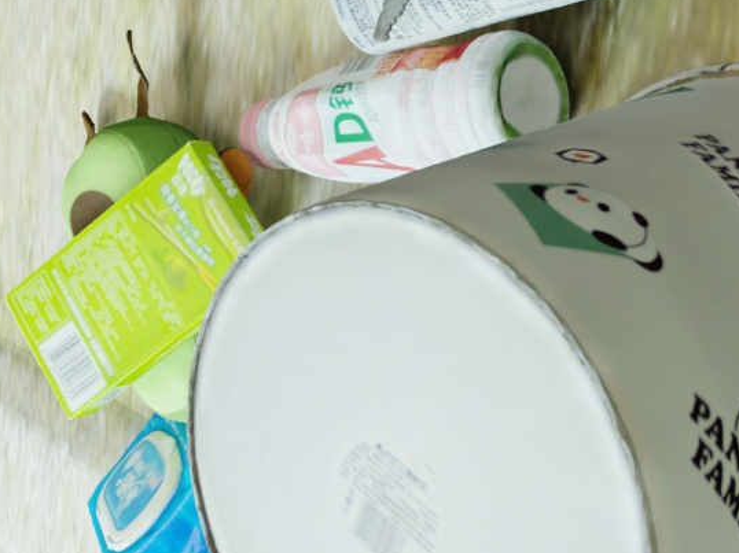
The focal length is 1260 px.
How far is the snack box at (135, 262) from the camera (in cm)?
70.5
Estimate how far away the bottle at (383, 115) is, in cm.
65.4
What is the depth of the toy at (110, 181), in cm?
77.3
